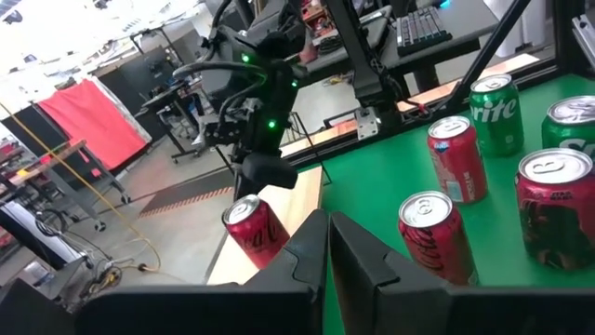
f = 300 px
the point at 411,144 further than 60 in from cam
No
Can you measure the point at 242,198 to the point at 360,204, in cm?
24.3
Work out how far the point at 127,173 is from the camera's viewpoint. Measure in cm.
527.9
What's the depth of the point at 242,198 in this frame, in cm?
42.8
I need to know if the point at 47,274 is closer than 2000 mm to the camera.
No
